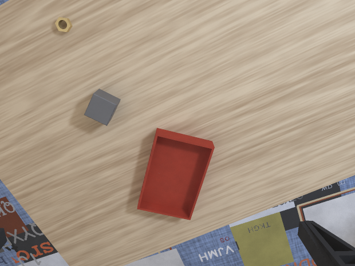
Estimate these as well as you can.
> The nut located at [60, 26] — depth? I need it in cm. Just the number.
28
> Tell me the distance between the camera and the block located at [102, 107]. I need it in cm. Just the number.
28
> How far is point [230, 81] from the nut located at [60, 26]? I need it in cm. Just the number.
18
